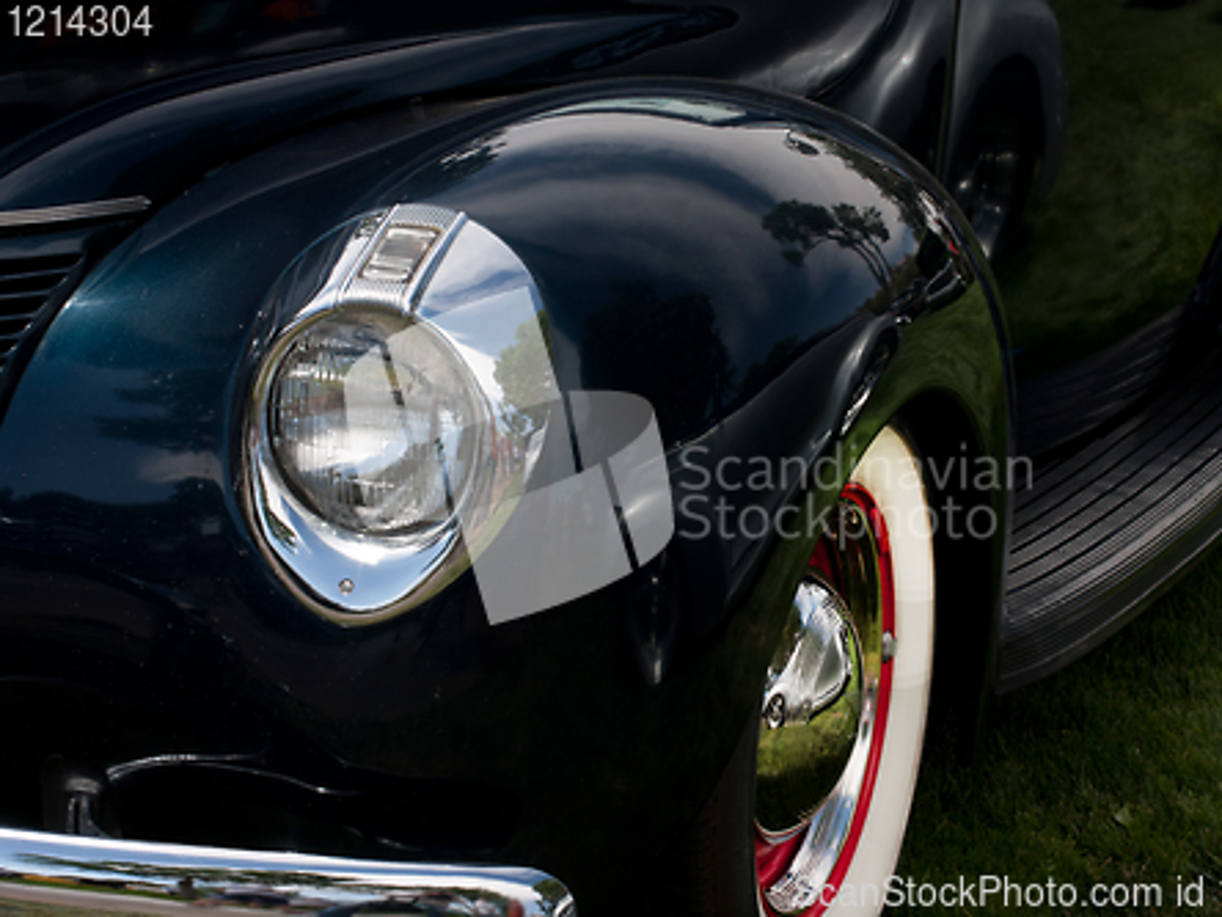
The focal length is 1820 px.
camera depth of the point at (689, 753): 1.5 meters
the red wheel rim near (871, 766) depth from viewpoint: 1.9 meters
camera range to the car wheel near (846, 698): 1.8 meters
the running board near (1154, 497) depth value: 2.3 meters
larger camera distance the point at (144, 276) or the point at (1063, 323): the point at (1063, 323)
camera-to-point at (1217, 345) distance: 2.8 meters
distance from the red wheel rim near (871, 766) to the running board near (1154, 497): 0.6 meters
